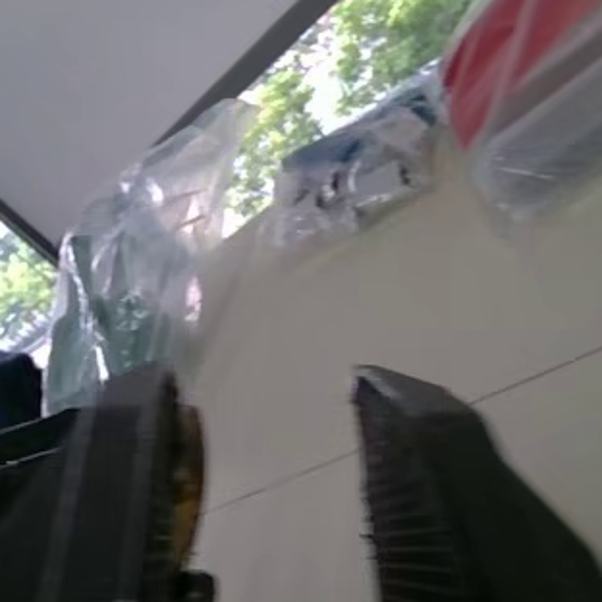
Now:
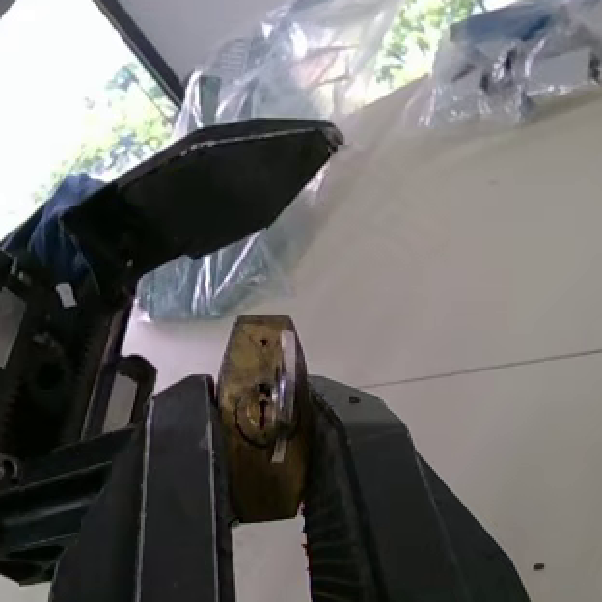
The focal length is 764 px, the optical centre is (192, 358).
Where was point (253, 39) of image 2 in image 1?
[114, 197]
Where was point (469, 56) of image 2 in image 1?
[302, 183]
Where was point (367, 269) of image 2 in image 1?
[253, 380]
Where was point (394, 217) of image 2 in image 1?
[268, 330]
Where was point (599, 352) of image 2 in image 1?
hidden
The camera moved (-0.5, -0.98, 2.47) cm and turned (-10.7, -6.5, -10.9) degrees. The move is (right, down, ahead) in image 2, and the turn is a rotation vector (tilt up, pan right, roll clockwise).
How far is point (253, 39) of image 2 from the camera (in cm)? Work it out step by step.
Match in image 1: (114, 197)
Lens distortion: small
With the camera's turn undone = (114, 197) rotated by (10.7, 6.5, 10.9) degrees = (246, 37)
Shift in x = 246 − 253 = -7 px, too small to triangulate
Depth by eye ≈ 58.7 cm
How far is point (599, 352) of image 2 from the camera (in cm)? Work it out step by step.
Match in image 1: hidden, so can't triangulate
Depth by eye ≈ 27.3 cm
